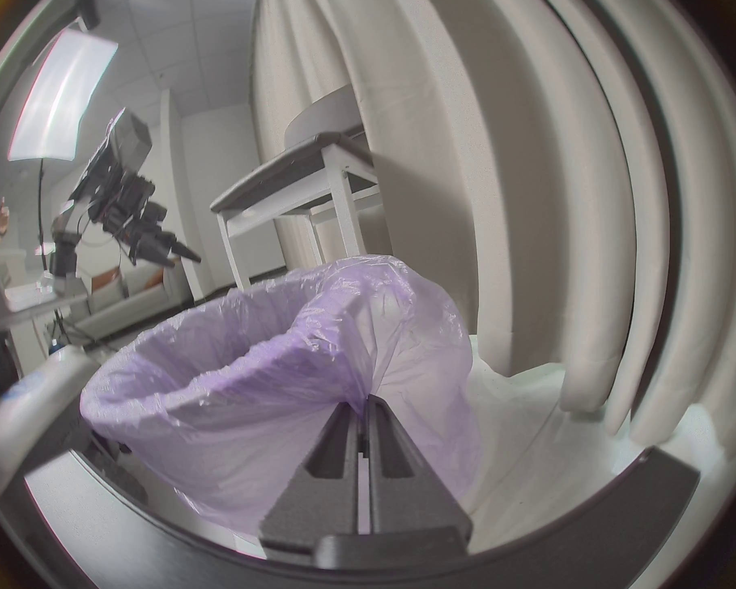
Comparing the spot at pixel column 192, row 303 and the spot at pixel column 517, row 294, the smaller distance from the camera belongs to the spot at pixel column 517, row 294.
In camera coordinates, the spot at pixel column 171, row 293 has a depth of 1.81 meters.
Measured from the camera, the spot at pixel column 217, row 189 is 2.36 meters away.
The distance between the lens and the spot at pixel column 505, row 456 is 0.19 meters.
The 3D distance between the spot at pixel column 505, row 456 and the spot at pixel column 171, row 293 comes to 2.89 meters.
